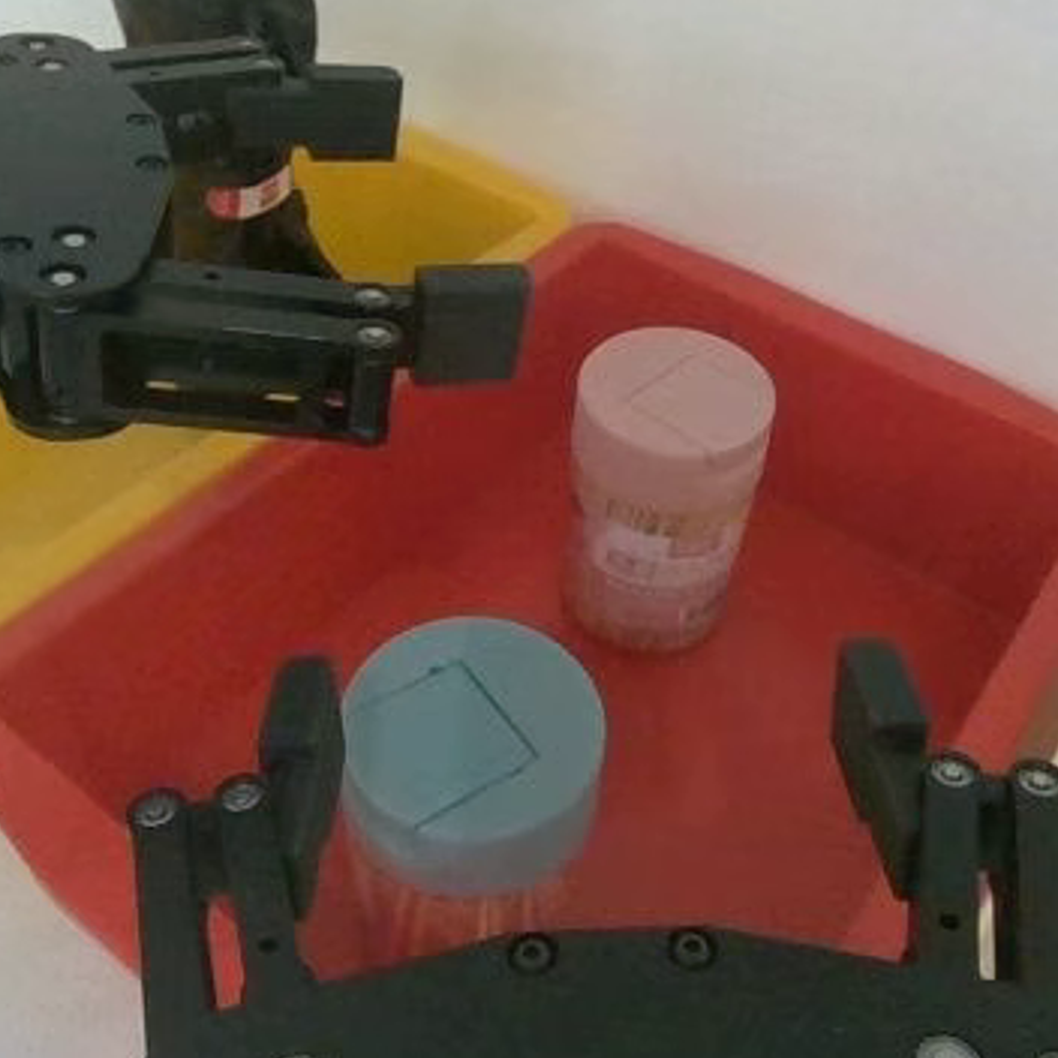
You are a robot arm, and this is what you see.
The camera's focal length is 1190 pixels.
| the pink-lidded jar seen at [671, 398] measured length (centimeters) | 9.0 |
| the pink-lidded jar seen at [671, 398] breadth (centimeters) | 4.5 |
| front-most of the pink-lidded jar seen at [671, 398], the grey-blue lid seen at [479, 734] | grey-blue lid |
